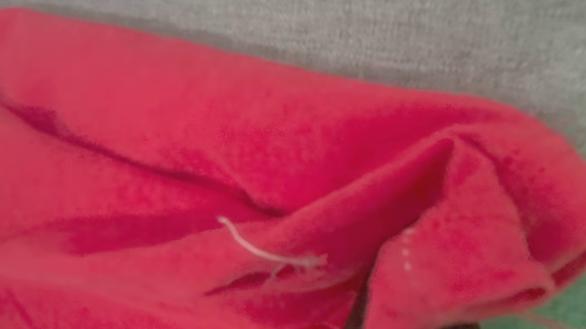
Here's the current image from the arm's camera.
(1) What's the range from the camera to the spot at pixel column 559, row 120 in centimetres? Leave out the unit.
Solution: 7.0
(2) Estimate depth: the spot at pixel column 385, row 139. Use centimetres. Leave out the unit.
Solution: 8.6
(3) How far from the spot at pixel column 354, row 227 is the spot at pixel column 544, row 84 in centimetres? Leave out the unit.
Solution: 4.5
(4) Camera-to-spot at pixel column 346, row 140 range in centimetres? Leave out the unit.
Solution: 9.0
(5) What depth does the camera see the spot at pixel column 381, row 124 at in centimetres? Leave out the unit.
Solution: 8.6
